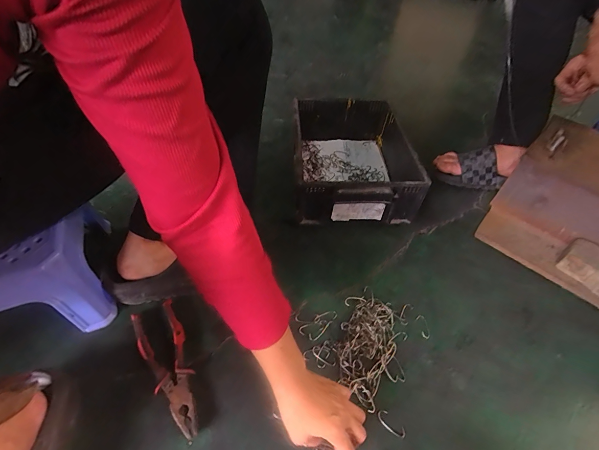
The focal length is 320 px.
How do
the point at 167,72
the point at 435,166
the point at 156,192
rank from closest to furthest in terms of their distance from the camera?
the point at 167,72
the point at 156,192
the point at 435,166

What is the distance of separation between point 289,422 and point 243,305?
16.8 centimetres

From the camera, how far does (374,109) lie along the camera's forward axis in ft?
2.576

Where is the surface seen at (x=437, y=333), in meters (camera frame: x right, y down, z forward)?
(0.232, 0.183, 0.535)

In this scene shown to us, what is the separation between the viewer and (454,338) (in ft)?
1.753

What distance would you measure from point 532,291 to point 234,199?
62.1cm

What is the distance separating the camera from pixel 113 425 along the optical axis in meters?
0.417

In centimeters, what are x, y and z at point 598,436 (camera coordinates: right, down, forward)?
(41.8, 29.5, 44.3)

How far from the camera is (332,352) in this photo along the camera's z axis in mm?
490

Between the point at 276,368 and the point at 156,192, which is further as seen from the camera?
the point at 276,368

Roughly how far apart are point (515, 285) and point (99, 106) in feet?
2.338

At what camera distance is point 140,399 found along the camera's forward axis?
0.433 metres

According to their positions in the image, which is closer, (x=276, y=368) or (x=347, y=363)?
(x=276, y=368)

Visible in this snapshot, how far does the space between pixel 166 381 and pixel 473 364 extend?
0.464 metres

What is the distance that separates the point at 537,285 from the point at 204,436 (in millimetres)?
641

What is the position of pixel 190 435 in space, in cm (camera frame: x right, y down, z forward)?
(-13.5, 26.2, 39.5)

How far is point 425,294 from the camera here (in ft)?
1.913

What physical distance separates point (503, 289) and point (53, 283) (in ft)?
2.433

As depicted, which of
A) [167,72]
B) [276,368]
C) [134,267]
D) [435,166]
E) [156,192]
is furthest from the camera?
[435,166]

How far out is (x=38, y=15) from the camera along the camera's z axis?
15.8cm

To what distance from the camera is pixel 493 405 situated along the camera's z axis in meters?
0.462

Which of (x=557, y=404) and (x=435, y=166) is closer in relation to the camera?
(x=557, y=404)

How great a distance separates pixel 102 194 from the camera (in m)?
0.683
